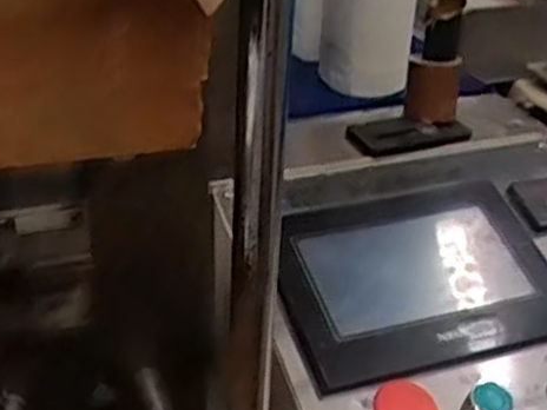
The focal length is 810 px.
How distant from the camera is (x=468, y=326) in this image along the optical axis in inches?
22.14

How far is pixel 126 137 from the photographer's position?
0.255m

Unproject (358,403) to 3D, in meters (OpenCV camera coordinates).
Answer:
(0.055, 0.128, 0.525)

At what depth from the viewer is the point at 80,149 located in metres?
0.252

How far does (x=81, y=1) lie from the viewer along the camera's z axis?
0.746 ft

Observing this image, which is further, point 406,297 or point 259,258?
point 406,297

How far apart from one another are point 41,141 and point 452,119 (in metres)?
0.548

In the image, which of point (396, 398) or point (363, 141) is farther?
point (363, 141)

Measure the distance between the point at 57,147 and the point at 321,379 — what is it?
0.324m

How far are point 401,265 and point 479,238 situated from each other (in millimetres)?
64

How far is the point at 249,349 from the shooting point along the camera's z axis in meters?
0.367

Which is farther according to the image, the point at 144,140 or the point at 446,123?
the point at 446,123

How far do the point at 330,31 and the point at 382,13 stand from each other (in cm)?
7.2

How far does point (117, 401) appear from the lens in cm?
69.2

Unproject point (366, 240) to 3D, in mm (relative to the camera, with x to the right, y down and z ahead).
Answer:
(69, 27, 615)

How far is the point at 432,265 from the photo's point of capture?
2.050 feet

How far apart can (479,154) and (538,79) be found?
17.8cm

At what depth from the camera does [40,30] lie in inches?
9.02

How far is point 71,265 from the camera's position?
55.7 centimetres

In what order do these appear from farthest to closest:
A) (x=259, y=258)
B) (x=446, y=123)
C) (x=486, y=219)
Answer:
(x=446, y=123) → (x=486, y=219) → (x=259, y=258)

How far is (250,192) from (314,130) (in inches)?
16.40

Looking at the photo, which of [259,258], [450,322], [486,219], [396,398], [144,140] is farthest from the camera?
[486,219]

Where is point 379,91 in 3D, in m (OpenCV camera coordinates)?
(0.098, -0.106, 0.763)
